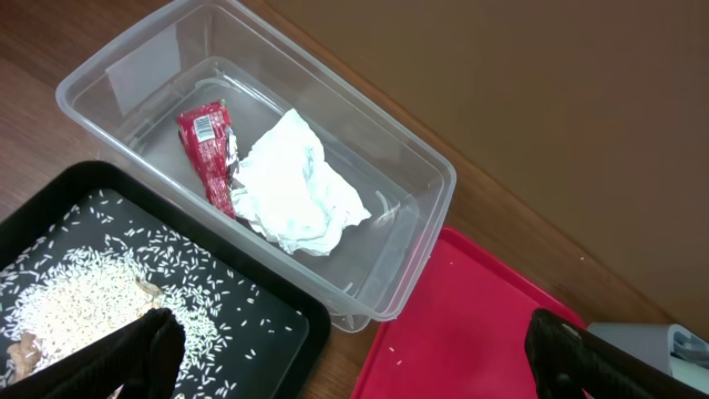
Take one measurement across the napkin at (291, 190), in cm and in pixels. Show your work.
Real span: about 13.9 cm
Opposite edges: (251, 147), (338, 241)
Span in the image = sqrt((338 - 251)^2 + (241 - 147)^2) = 128 px
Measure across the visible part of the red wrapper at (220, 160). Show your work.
Real span: about 4.5 cm
Opposite edges: (193, 167), (236, 157)
Span in the image = sqrt((236 - 193)^2 + (167 - 157)^2) = 44 px
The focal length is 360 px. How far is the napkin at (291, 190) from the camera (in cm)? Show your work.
Depth = focal length * real span / span in the image = 360 * 13.9 / 128 = 39.1 cm
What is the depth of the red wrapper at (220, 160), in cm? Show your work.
Depth = focal length * real span / span in the image = 360 * 4.5 / 44 = 36.8 cm
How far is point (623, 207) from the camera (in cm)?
48.9
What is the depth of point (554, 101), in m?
0.42
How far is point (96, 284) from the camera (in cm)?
31.1
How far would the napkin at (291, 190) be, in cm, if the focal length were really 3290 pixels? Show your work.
Depth = focal length * real span / span in the image = 3290 * 13.9 / 128 = 357.3 cm
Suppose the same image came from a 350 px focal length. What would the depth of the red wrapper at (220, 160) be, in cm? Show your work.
Depth = focal length * real span / span in the image = 350 * 4.5 / 44 = 35.8 cm
